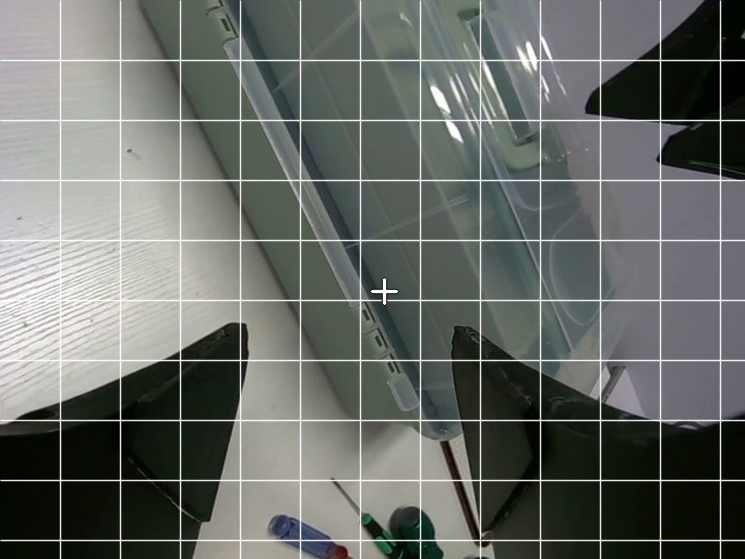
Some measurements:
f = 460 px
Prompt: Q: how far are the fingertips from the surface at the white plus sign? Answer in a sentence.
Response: It's 5.0 inches.

